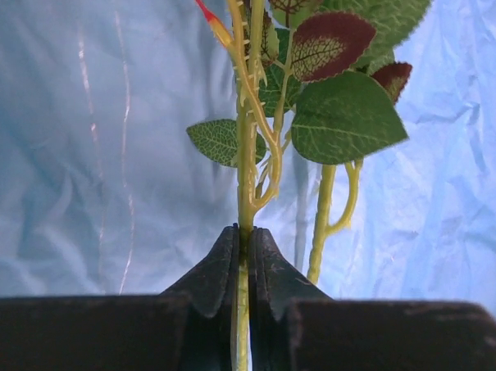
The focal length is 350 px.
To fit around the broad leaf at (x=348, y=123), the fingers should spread 3.3 centimeters.
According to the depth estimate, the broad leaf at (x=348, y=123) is 11.5 centimeters from the camera.
